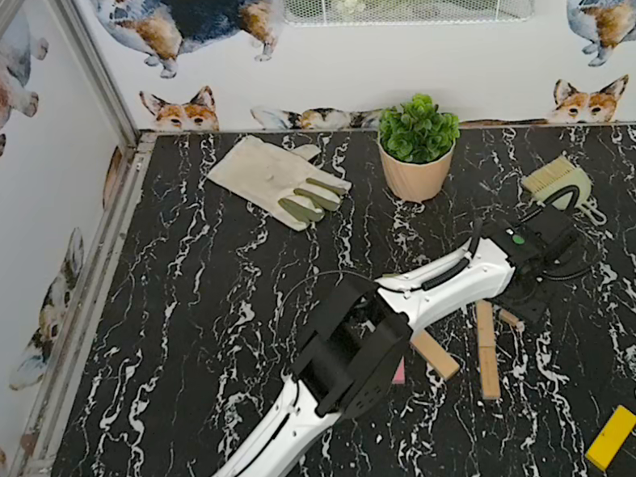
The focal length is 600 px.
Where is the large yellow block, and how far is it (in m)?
(623, 420), 0.860 m
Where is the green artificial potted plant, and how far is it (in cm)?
(419, 130), 102.8 cm
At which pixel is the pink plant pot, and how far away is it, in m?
(419, 183), 1.063 m
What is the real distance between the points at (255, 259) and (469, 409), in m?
0.432
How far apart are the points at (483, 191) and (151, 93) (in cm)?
68.3
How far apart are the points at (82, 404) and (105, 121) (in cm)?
55.8
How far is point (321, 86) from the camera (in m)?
1.213
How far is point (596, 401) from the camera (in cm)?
88.6
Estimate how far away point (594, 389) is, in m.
0.900
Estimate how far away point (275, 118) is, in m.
1.254
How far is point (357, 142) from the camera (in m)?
1.231
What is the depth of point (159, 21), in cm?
106.8
